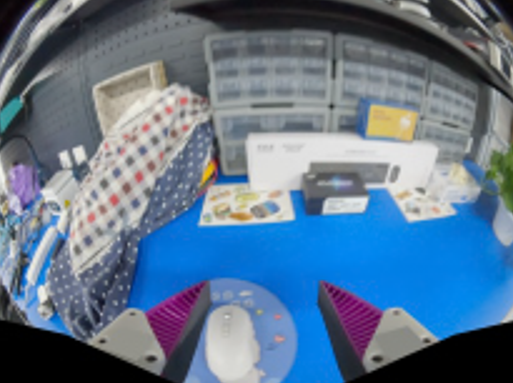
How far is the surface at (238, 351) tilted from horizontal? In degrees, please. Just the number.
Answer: 23
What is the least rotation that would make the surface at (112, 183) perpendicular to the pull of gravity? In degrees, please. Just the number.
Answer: 57
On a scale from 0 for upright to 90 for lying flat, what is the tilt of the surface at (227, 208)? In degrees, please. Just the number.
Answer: 89
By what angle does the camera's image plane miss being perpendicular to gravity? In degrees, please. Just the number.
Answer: 53
